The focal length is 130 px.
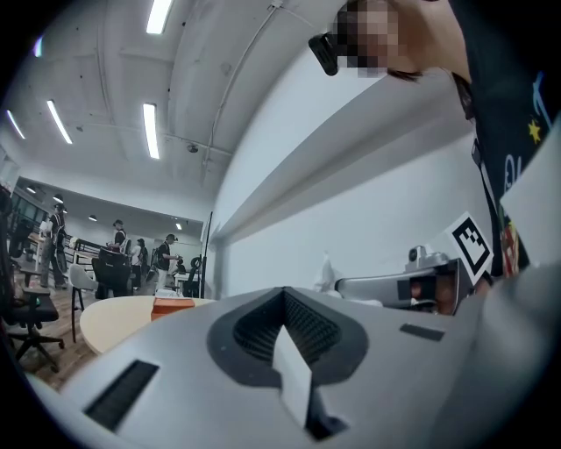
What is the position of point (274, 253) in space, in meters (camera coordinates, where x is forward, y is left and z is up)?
(0.762, 0.041, -0.171)

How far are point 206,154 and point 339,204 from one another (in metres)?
2.64

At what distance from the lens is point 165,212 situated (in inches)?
101.76

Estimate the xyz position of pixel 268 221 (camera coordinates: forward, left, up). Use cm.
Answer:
(88.9, 8.8, 1.6)

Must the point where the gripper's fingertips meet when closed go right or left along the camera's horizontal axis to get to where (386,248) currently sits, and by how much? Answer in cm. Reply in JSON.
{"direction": "right", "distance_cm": 28.6}

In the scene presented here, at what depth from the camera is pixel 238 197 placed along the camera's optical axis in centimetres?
103.0

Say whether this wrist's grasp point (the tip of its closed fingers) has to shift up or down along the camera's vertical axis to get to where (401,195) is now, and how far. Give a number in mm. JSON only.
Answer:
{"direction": "up", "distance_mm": 132}

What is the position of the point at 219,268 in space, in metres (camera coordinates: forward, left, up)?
(1.975, 1.010, -0.733)

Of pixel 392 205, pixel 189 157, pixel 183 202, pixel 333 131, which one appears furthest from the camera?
pixel 183 202

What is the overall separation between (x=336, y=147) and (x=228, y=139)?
7.251ft

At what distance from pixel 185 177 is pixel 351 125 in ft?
12.90

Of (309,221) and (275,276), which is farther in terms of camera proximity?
(275,276)

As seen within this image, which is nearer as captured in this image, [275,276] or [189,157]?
[275,276]

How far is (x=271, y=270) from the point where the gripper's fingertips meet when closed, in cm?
69.1

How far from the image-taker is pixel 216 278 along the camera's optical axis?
211.3cm

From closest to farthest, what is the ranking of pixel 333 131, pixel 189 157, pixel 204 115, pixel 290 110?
pixel 333 131 → pixel 290 110 → pixel 204 115 → pixel 189 157

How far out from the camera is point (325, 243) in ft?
1.61

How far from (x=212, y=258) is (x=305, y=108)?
9.956 ft

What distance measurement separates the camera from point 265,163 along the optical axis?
691 millimetres

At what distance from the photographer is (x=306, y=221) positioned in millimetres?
597

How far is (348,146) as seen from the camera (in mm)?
437

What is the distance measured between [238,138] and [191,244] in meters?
5.40

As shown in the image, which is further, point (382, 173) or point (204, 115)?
point (204, 115)

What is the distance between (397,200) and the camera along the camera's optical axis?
30.3 cm

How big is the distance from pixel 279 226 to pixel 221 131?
6.824ft

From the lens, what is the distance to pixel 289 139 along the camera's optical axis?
20.03 inches

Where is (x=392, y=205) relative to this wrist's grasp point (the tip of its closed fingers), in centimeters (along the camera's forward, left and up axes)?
(20.5, -31.1, 10.6)
